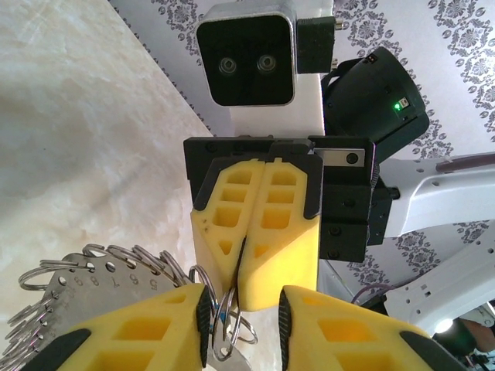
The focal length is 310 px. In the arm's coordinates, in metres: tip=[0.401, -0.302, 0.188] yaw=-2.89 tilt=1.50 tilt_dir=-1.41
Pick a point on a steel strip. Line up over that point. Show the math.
Steel strip: at (76, 288)
Spot straight below the gripper: (236, 303)
Offset right in the picture ~ -0.026 m
Offset up in the picture ~ 0.019 m
Picture right, in the arm's axes = (cos(yaw), sin(yaw)) = (cos(-2.89), sin(-2.89)) = (-0.969, -0.249)
Picture up, in the arm's axes = (-sin(yaw), cos(yaw)) = (0.249, -0.969)
Move = offset right * picture right + offset up * picture up = -0.026 * (-0.969, -0.249) + 0.019 * (0.249, -0.969) = (0.030, -0.012) m
New position = tip + move = (0.401, -0.302) + (0.030, -0.012) = (0.431, -0.314) m
Length of the move = sqrt(0.030**2 + (-0.012)**2) = 0.032 m
Lined up already (within 0.02 m)? 0.032 >= 0.02, so no
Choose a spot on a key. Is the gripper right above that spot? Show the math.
Key: at (224, 352)
Spot straight below the gripper: (236, 303)
Offset right in the picture ~ 0.014 m, after correcting for the viewing angle (in raw pixels, the point is left of the landing spot)
Offset up in the picture ~ -0.005 m
Picture right, in the arm's axes = (cos(yaw), sin(yaw)) = (cos(-2.89), sin(-2.89)) = (-0.969, -0.249)
Picture up, in the arm's axes = (-sin(yaw), cos(yaw)) = (0.249, -0.969)
Move = offset right * picture right + offset up * picture up = 0.014 * (-0.969, -0.249) + (-0.005) * (0.249, -0.969) = (-0.015, 0.001) m
New position = tip + move = (0.401, -0.302) + (-0.015, 0.001) = (0.386, -0.301) m
Length of the move = sqrt((-0.015)**2 + 0.001**2) = 0.015 m
Lined up (within 0.02 m)? 0.015 < 0.02, so yes
